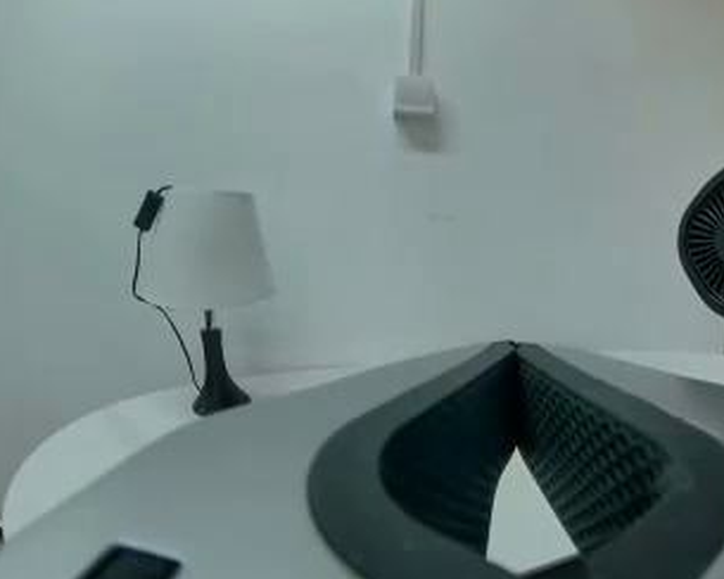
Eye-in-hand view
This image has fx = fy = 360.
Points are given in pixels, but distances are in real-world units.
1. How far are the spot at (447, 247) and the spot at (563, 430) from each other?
27.7 inches
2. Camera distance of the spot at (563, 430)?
3.3 inches
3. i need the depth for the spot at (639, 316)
30.6 inches
